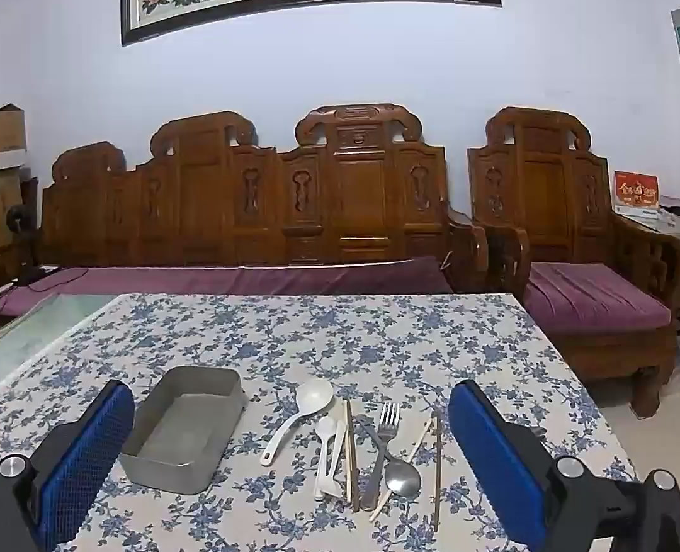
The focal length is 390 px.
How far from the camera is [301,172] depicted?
1.577 m

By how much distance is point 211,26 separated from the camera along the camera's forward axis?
1449mm

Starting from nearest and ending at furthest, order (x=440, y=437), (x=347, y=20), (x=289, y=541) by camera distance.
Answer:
1. (x=289, y=541)
2. (x=440, y=437)
3. (x=347, y=20)

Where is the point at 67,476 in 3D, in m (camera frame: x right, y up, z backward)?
(-0.060, -0.046, -0.063)

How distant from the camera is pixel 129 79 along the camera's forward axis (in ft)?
5.074

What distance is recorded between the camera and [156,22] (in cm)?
144.1

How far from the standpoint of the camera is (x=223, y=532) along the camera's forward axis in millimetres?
334

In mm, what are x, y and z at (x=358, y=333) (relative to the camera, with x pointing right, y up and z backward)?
(38, -116, -773)

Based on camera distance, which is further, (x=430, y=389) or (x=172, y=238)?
(x=172, y=238)

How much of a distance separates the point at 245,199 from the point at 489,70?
1217mm

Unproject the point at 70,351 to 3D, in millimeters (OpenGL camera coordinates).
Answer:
(-580, -167, -685)

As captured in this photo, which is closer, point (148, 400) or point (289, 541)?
point (289, 541)

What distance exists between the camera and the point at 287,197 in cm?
159.0

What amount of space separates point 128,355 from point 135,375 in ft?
0.295

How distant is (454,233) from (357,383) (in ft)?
2.796

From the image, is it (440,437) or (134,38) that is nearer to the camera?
(440,437)

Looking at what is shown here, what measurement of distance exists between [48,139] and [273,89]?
4.566 feet

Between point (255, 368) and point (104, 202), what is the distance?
1543 millimetres

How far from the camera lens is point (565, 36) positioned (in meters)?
1.310

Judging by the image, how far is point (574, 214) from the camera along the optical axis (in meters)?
1.461

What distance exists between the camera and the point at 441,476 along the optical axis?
0.415 m

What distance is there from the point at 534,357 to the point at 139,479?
2.184 feet

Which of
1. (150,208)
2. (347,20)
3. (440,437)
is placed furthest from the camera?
(150,208)
